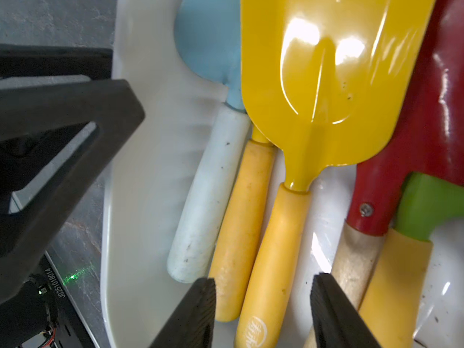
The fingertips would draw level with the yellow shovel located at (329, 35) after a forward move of 0.039 metres.
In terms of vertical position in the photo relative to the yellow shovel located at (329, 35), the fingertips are further down.
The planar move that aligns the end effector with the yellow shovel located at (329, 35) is 0.023 metres right and 0.084 metres up.
